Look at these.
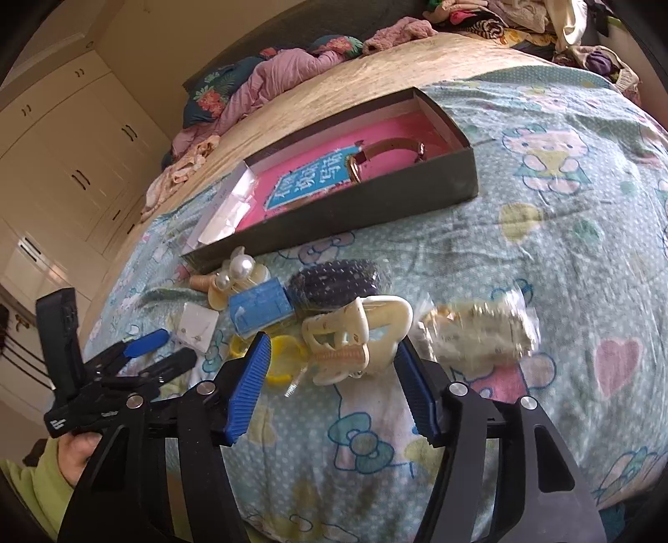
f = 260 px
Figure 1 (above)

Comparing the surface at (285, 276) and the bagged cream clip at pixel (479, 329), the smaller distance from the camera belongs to the bagged cream clip at pixel (479, 329).
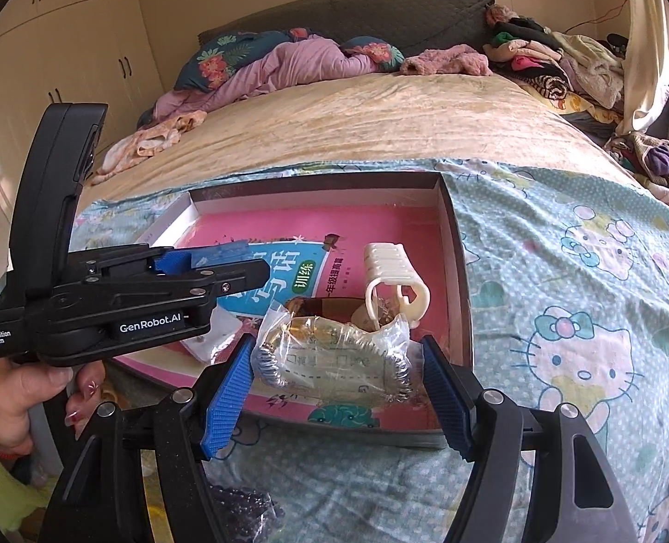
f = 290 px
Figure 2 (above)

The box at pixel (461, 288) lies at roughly 15 centimeters from the camera.
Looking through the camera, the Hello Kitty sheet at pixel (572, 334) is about 13 centimeters away.
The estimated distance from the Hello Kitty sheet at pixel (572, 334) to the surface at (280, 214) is 29 centimeters.
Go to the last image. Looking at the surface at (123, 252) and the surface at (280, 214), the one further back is the surface at (280, 214).
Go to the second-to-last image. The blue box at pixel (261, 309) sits 16 centimeters from the camera.
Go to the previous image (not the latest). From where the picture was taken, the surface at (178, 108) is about 191 centimeters away.
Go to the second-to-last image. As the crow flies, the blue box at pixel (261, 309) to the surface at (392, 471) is 13 centimeters.
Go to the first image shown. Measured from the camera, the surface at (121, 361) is 19 centimeters away.
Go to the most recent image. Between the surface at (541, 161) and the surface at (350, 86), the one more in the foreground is the surface at (541, 161).
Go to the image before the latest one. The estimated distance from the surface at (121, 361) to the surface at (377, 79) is 76 centimeters.
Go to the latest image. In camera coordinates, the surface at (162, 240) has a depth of 28 centimeters.
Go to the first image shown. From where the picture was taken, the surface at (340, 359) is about 12 centimeters away.
